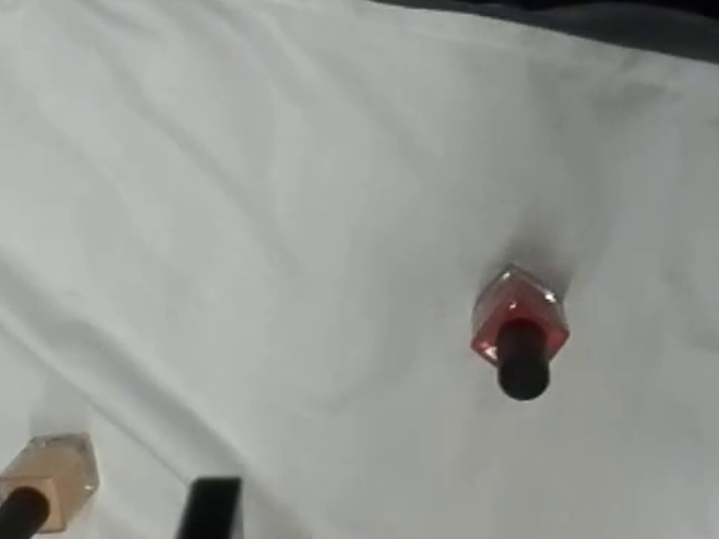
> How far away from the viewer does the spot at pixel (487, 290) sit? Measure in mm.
427 mm
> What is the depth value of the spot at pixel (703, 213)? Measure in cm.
41.7 cm
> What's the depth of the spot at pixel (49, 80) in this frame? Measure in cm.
43.3 cm
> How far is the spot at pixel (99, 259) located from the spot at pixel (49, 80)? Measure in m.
0.074 m
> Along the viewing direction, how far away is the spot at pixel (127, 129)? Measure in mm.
435 mm
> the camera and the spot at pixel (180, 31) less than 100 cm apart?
yep
